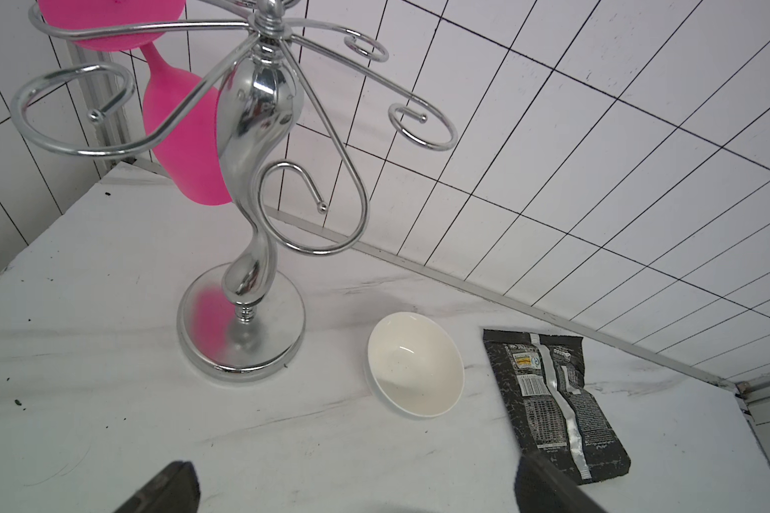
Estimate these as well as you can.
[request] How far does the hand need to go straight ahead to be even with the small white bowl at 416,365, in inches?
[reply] Around 10.7in.
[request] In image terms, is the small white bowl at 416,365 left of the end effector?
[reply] Nope.
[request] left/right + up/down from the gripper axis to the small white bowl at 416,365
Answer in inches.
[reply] Right 3.4in and down 7.5in.
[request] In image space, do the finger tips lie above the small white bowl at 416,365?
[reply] Nope.
